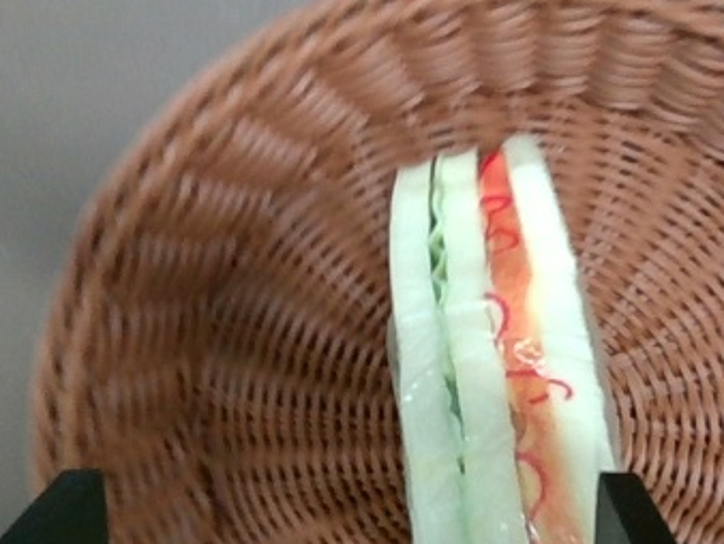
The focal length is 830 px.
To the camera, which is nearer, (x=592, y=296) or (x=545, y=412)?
(x=545, y=412)

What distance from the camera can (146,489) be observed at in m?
0.28

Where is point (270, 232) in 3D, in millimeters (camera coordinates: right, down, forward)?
(-30, -14, 283)

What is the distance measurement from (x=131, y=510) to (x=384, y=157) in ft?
0.46

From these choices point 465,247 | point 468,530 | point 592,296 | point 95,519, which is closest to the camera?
point 95,519

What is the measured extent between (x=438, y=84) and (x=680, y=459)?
0.15m

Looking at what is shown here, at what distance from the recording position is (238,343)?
0.29 metres

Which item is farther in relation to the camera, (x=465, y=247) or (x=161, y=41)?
(x=161, y=41)

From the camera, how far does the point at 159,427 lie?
0.28 meters

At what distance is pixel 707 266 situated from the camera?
0.27 metres

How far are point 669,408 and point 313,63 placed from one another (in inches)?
6.48

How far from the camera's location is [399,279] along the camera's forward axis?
0.23 metres

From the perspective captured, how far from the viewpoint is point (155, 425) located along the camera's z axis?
28.2 cm

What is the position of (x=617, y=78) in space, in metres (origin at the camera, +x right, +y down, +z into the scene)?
(0.080, -0.061, 0.251)

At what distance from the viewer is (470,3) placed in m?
0.22

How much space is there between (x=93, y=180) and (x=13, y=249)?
0.123ft

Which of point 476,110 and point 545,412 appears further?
point 476,110

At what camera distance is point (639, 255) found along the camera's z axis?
0.893ft

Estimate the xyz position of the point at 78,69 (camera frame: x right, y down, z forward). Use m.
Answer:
(-0.097, -0.070, 0.288)

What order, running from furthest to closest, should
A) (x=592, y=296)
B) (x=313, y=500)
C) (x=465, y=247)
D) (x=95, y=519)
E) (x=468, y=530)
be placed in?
(x=313, y=500)
(x=592, y=296)
(x=465, y=247)
(x=468, y=530)
(x=95, y=519)

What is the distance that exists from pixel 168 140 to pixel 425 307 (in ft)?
0.29

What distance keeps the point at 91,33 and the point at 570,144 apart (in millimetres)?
167

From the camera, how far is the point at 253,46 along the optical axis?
0.23 m
